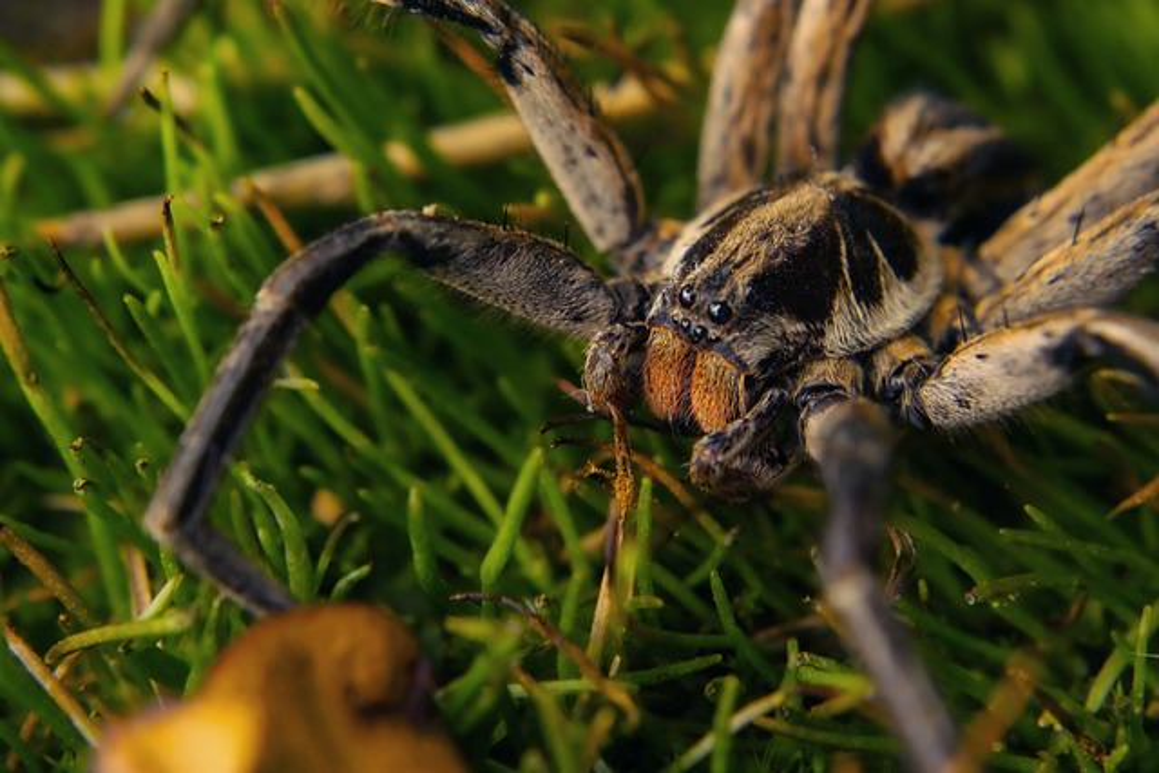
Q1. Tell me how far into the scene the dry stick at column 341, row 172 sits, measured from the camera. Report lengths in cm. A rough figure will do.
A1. 8 centimeters

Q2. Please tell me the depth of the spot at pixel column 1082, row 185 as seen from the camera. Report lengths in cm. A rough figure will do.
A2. 7 centimeters

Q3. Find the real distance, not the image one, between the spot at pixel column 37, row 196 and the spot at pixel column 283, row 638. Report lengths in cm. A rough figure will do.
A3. 4 centimeters

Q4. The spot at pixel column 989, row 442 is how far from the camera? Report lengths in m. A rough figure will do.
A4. 0.07 meters

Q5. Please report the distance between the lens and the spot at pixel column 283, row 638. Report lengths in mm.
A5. 50 millimeters

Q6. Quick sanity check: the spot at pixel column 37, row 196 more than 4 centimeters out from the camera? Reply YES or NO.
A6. YES

